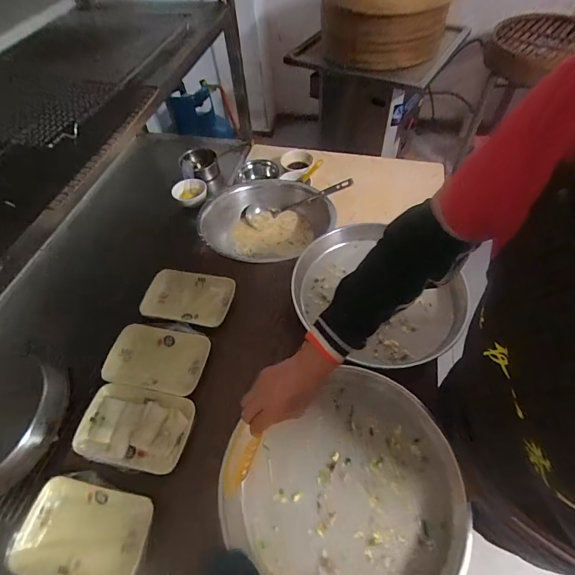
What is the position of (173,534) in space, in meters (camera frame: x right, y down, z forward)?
(-0.167, 0.363, 0.502)

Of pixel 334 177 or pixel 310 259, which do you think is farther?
pixel 334 177

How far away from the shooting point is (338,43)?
116.6cm

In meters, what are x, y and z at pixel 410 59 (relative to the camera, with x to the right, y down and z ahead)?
(0.470, -0.872, 1.304)

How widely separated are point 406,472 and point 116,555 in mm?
441

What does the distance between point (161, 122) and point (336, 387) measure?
4.483 feet

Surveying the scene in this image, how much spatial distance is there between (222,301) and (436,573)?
55.0 cm

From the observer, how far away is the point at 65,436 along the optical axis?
786mm

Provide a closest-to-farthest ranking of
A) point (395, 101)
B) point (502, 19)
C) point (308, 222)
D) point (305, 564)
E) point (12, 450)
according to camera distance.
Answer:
point (305, 564) → point (12, 450) → point (308, 222) → point (395, 101) → point (502, 19)

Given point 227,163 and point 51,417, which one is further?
point 227,163

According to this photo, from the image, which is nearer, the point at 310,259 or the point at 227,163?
the point at 310,259

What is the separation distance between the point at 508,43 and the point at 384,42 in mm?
780

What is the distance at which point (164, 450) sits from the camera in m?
0.56

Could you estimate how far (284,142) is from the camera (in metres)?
2.43

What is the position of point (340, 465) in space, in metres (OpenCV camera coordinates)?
(0.085, 0.286, 0.549)

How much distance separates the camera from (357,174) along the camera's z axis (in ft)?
3.78

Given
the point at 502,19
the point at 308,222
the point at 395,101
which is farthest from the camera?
the point at 502,19

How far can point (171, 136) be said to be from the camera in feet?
4.04

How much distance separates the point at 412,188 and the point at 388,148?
66.8 centimetres

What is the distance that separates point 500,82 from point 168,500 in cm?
204.1

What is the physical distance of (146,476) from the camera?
539mm

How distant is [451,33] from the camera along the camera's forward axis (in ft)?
4.58

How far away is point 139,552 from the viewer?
1.577 ft
